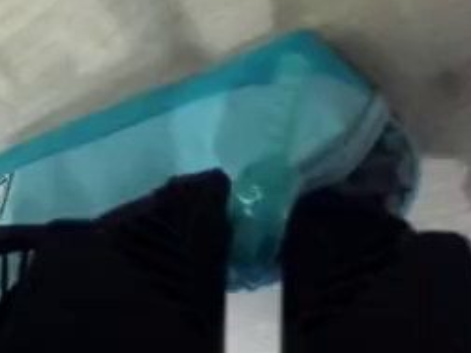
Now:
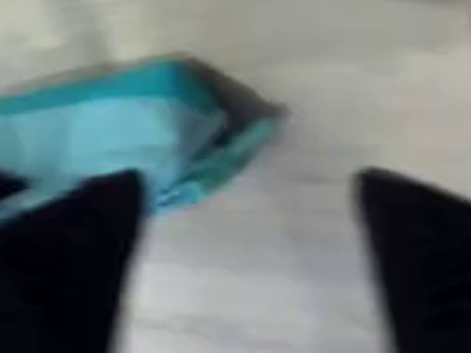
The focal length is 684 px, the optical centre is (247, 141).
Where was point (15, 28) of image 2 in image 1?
[65, 51]
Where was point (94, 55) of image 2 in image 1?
[180, 48]
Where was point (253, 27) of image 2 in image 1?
out of view
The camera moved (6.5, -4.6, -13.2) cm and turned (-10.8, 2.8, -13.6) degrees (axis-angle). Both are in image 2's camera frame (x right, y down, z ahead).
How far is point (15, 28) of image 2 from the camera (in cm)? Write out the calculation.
Same point in image 1: (65, 51)
Lens distortion: small
Corrected for the turn = (65, 51) rotated by (10.8, -2.8, 13.6) degrees = (63, -134)
Parallax in y = -134 − 28 = -162 px
Pixels from centre = -134 − 141 = -275 px
Depth = (focal length × move down − pixels from centre × move ahead) / parallax = (684 × (-4.6) − (-275) × (-13.2)) / (-162) = (-3146.4 − 3630) / (-162) = -6776.4 / (-162) = 41.8 cm
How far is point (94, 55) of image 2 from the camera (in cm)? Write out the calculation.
Same point in image 1: (180, 48)
Lens distortion: small
Corrected for the turn = (180, 48) rotated by (10.8, -2.8, 13.6) degrees = (183, -106)
Parallax in y = -106 − 55 = -161 px
Pixels from centre = -106 − 141 = -247 px
Depth = (focal length × move down − pixels from centre × move ahead) / parallax = (684 × (-4.6) − (-247) × (-13.2)) / (-161) = (-3146.4 − 3260.4) / (-161) = -6406.8 / (-161) = 39.8 cm
